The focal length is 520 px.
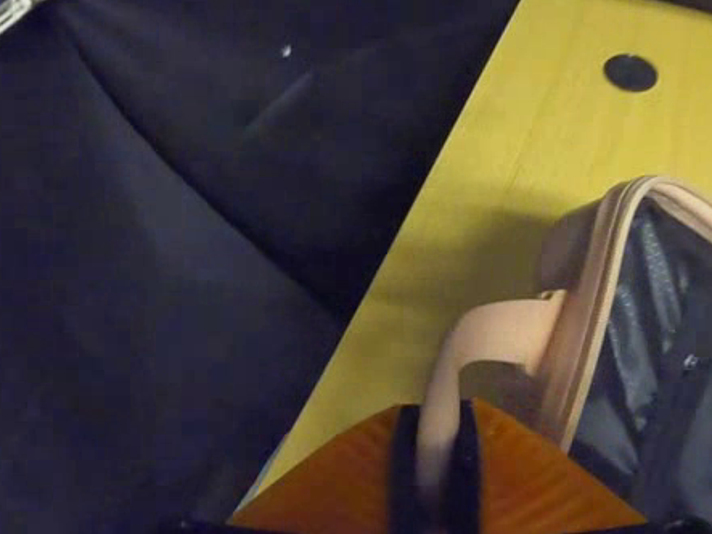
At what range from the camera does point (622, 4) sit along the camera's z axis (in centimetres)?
41.4

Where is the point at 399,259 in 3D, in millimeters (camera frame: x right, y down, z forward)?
(32, -6, 379)

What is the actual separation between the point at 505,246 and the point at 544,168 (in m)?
0.083

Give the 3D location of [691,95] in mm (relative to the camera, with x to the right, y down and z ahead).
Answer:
(293, -161, 356)

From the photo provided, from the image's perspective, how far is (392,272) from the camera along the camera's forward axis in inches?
14.79

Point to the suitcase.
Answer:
[696, 390]

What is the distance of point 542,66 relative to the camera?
0.414 m

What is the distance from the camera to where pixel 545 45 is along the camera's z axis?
42.3cm

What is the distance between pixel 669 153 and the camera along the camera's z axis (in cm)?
34.8

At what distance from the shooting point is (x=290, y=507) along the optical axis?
95mm

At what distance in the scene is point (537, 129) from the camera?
0.391m

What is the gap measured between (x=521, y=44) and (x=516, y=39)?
1.0 cm

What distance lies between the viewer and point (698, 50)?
1.207 ft
